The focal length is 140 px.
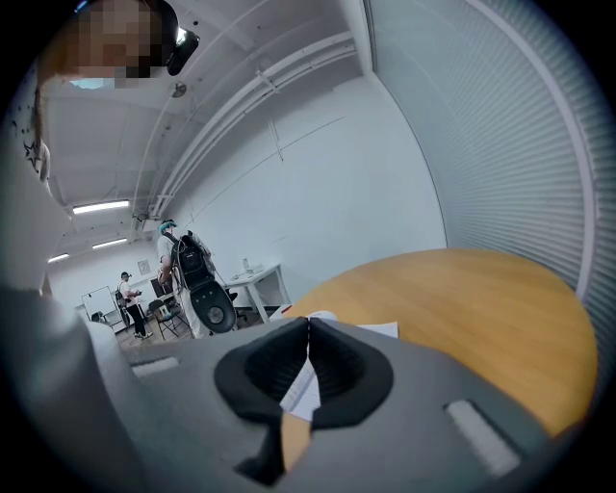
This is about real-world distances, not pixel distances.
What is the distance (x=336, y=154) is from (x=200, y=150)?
2.079 metres

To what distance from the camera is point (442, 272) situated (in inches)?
17.66

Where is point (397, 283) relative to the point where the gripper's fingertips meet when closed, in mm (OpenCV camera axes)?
(363, 98, 416)

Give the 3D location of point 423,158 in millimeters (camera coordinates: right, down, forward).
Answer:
(956, -730, 916)

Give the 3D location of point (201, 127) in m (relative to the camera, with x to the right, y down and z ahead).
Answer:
(-1.976, -2.176, 1.855)

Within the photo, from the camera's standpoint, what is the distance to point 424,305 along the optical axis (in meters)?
0.344

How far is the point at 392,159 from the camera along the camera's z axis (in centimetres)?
125.6

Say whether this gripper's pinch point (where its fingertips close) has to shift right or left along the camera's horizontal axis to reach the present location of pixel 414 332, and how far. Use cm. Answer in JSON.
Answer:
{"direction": "right", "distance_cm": 26.3}

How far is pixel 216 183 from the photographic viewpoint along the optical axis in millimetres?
2277

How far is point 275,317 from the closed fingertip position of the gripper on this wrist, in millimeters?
1682

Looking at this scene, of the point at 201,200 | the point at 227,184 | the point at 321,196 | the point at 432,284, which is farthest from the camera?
the point at 201,200

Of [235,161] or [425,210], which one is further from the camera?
[235,161]

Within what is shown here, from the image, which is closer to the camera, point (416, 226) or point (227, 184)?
point (416, 226)

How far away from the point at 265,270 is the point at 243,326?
1.069 meters

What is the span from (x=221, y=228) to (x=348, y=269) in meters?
2.256

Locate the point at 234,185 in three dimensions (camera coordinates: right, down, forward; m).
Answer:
(-1.214, -0.983, 2.108)

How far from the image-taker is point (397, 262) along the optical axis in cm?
73.0

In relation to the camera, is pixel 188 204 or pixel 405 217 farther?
pixel 188 204

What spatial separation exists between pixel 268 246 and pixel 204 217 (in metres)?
1.733

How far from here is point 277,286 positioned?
2.099m

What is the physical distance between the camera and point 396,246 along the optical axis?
1.416m

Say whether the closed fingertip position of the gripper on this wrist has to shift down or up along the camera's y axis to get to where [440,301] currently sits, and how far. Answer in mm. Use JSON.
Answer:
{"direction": "down", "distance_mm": 111}

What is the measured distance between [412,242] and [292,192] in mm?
1501

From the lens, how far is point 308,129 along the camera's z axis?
151.6 cm

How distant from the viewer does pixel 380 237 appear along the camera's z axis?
4.807 ft

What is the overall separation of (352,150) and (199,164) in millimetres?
3063

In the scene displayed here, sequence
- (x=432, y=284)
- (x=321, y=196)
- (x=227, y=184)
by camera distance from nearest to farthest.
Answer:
(x=432, y=284)
(x=321, y=196)
(x=227, y=184)
